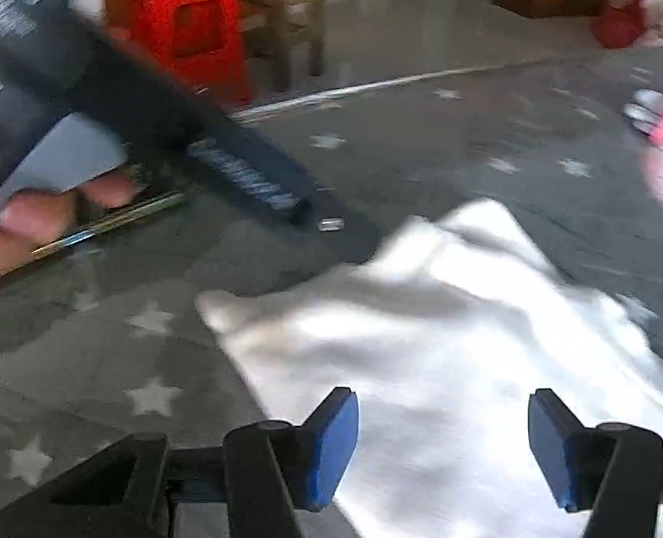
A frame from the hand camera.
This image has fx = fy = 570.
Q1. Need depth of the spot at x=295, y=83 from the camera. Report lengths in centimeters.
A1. 209.0 cm.

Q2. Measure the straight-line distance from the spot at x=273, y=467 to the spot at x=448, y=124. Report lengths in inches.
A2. 15.5 in.

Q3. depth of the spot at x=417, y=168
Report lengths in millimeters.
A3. 379 mm.

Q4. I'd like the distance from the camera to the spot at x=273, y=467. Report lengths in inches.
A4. 3.2 in.

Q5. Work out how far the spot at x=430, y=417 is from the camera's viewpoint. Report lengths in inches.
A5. 8.5 in.

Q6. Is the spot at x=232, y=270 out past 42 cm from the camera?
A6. No.

